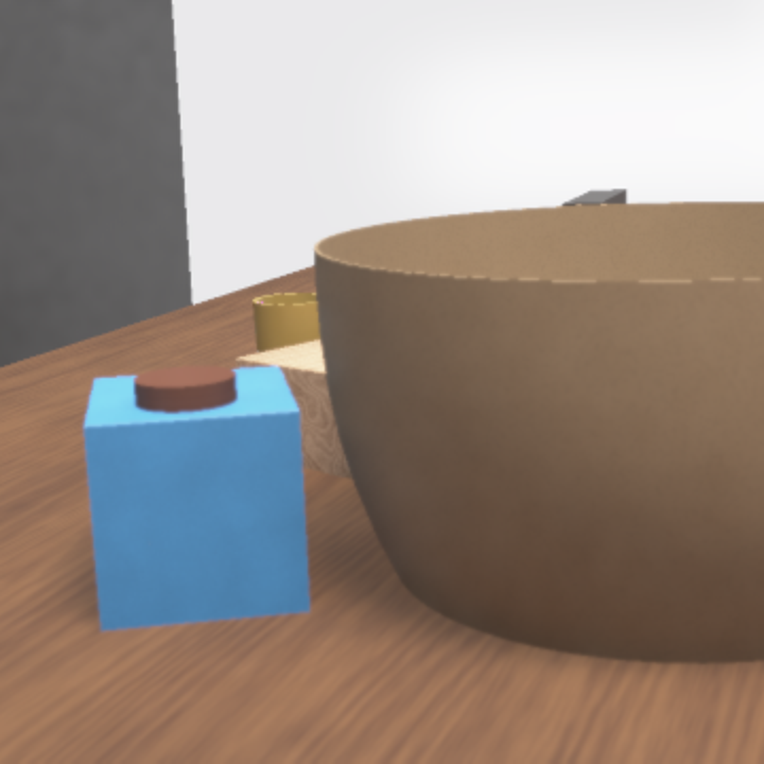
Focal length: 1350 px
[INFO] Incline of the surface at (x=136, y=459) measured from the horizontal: 90 deg
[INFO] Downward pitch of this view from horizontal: 12 deg
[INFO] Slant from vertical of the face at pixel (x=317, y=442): 0 deg
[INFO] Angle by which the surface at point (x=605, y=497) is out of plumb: 10 deg
